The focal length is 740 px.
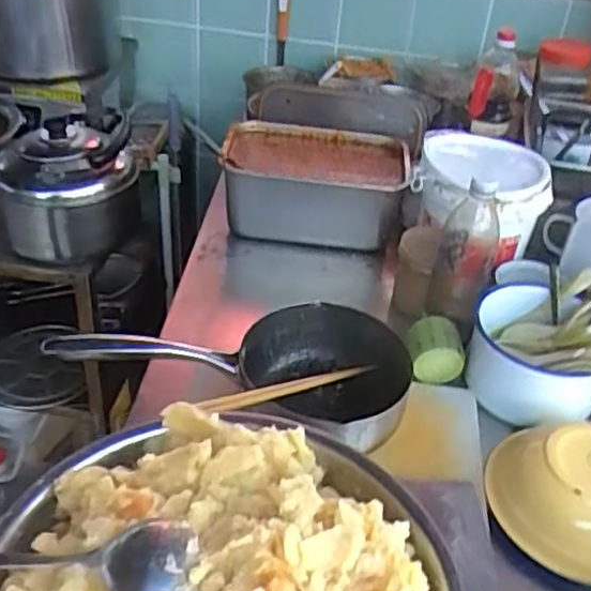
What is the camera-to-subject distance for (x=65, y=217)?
1064 millimetres

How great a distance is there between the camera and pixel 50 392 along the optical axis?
1.364 meters

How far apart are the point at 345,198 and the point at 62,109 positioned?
20.84 inches

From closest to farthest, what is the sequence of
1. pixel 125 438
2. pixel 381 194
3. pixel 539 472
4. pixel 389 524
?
pixel 389 524 → pixel 125 438 → pixel 539 472 → pixel 381 194

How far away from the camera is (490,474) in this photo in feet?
2.443

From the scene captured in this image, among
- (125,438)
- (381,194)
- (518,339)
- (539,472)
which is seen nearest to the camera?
(125,438)

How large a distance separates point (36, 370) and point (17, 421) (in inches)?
4.69

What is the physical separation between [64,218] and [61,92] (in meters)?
0.281

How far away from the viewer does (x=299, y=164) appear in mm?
1028

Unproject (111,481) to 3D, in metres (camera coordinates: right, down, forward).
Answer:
(-0.132, 0.134, 0.533)

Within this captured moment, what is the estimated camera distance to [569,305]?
874 millimetres

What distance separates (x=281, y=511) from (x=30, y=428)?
3.440 ft

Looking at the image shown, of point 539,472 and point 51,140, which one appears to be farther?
point 51,140

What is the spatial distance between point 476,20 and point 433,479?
102.1 cm

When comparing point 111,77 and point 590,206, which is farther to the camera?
point 111,77

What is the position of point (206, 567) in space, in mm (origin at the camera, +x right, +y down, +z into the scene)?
(-57, 173, 468)

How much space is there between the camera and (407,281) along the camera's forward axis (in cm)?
92.7

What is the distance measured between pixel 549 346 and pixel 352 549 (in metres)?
0.446

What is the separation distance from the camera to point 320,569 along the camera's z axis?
478mm

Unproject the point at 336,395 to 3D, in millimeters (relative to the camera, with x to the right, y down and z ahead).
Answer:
(45, 109, 803)

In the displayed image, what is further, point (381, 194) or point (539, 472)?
point (381, 194)

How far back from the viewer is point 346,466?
2.010ft

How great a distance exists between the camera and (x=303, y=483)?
518 mm
